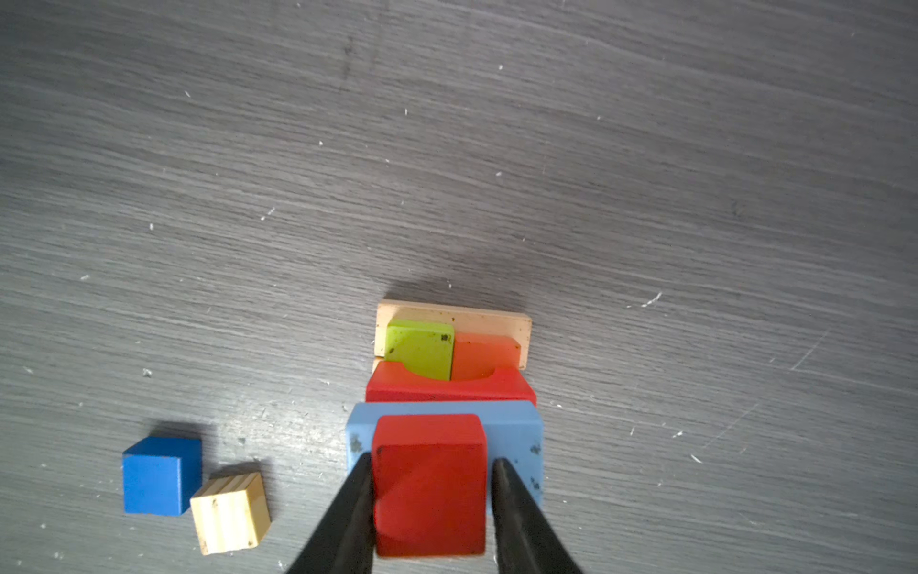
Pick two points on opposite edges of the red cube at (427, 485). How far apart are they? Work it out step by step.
Real size ~ 2.9 cm
Edges: (373, 486), (486, 485)
Apparent size = sqrt((486 - 373)**2 + (486 - 485)**2) = 113 px
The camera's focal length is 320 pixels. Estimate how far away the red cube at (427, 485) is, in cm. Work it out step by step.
Depth = focal length * real size / apparent size = 320 * 2.9 / 113 = 8.2 cm
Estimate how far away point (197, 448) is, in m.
0.173
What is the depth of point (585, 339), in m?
0.170
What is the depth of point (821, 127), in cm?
15.9
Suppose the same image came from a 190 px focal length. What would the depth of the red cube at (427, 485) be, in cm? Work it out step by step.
Depth = focal length * real size / apparent size = 190 * 2.9 / 113 = 4.9 cm
